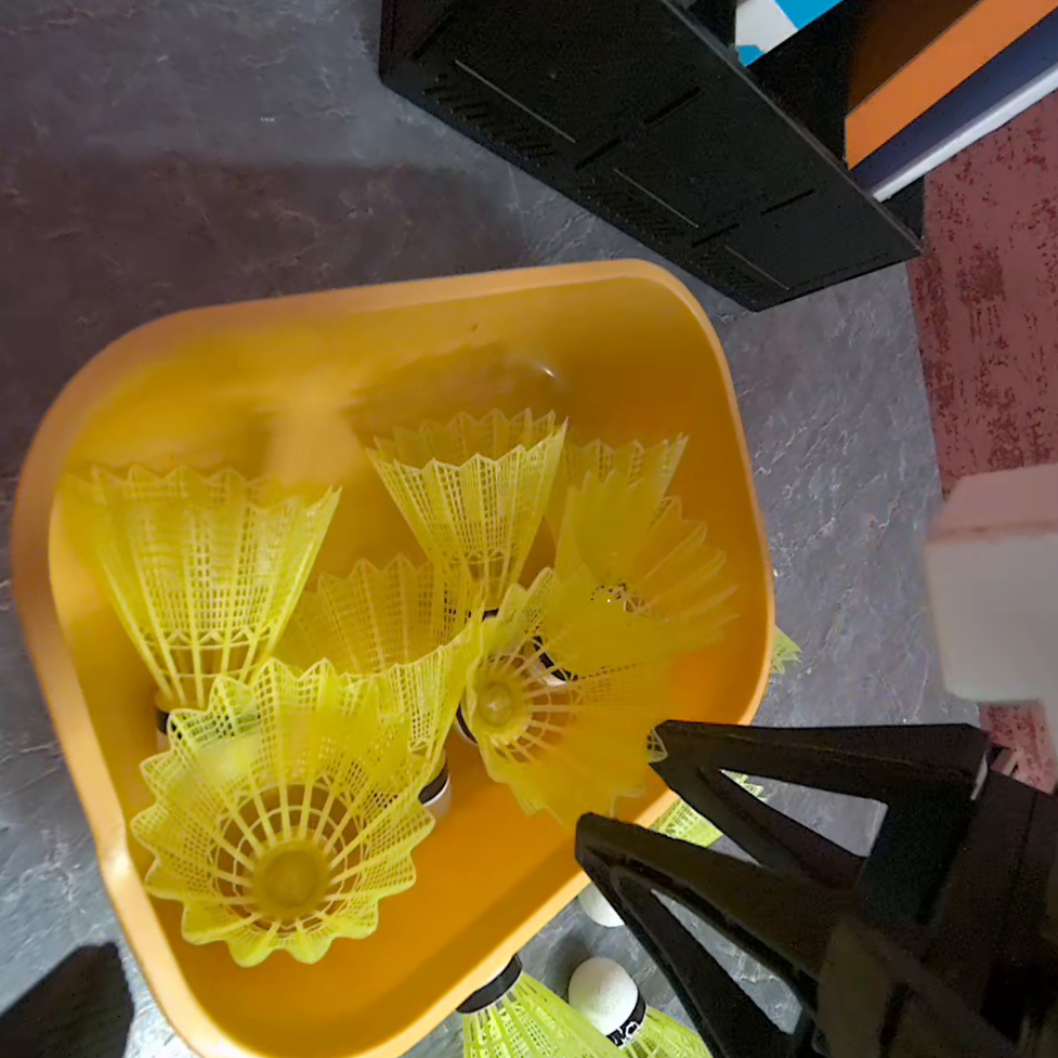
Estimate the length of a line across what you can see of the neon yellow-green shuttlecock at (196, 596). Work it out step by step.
True span ≈ 5.4 cm
Edges: (191, 708), (202, 475)
Span in pixels = √((202 − 191)² + (708 − 475)²) = 233 px
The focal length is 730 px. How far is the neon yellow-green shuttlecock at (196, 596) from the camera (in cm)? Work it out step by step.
Distance from the camera = focal length × true span / span in pixels = 730 × 5.4 / 233 = 16.9 cm
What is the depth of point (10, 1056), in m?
0.07
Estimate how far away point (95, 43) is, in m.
0.20
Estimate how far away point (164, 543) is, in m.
0.16
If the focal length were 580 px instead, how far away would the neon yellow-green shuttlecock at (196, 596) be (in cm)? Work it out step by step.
Distance from the camera = focal length × true span / span in pixels = 580 × 5.4 / 233 = 13.4 cm
